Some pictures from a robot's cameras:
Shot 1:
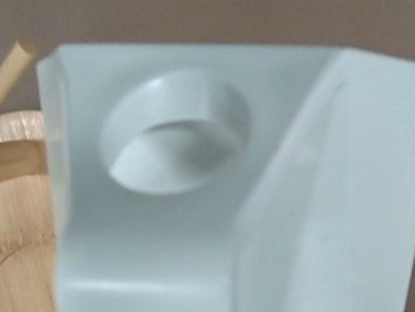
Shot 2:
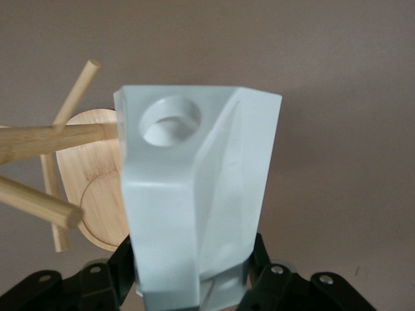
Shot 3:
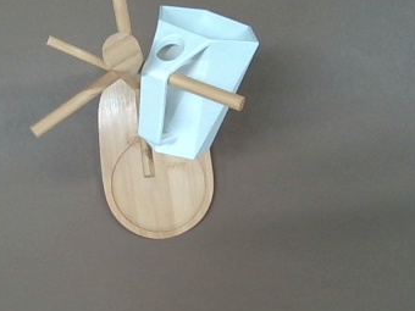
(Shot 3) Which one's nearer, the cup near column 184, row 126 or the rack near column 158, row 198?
cup
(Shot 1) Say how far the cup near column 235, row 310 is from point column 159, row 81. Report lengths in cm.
4.9
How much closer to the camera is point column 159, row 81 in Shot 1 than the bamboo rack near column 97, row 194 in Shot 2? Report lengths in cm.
24.6
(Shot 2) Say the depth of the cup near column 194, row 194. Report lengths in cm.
10.2
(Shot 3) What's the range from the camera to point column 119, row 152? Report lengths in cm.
58.2
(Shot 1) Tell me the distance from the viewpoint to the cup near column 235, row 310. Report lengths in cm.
10.0
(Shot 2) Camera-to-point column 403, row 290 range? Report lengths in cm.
45.7
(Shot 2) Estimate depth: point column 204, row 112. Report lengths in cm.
11.6
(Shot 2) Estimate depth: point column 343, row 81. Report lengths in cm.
38.9
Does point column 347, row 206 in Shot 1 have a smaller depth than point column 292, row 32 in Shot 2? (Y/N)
Y.
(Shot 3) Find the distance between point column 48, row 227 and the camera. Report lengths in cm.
58.8
